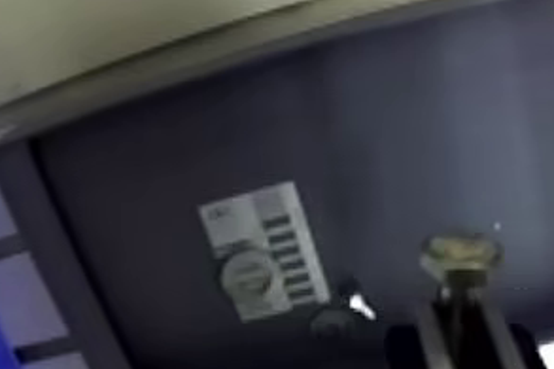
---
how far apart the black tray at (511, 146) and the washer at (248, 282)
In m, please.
0.108

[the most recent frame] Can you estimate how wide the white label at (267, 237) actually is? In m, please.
0.036

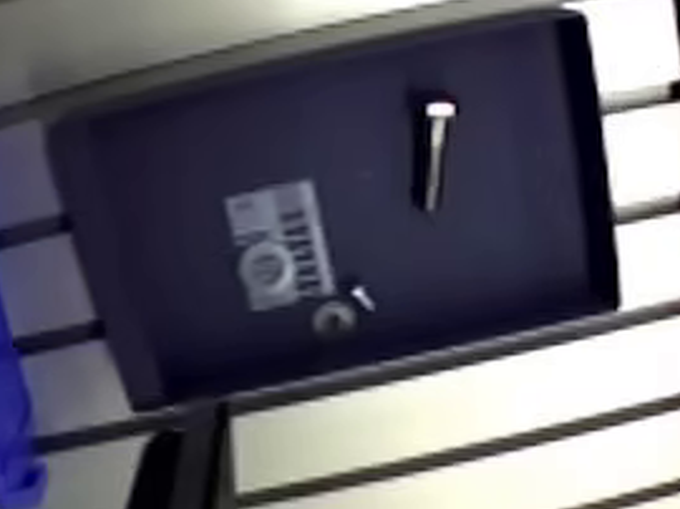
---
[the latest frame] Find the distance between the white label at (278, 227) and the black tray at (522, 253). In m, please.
0.104

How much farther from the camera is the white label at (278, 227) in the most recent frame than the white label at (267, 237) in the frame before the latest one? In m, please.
0.133

